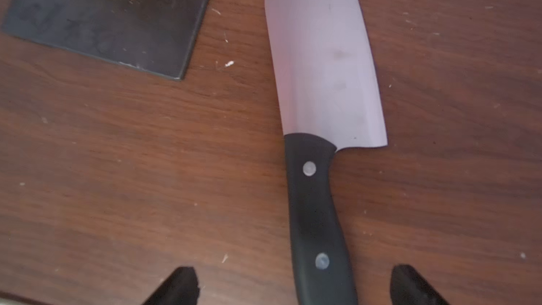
> How much reach is still needed along the approach axis to get level with the black handle at 325,285, in inches?
approximately 0.8 inches
> The gripper must shift which way to line up with the black handle at 325,285, left or right?
right
> How far do the fingertips need to slide left or right to match up with the knife at 332,119, in inches?
right by 1.2 inches
> Should the gripper go up or down in the onboard camera view so it's aimed squarely at the black handle at 325,285?
down
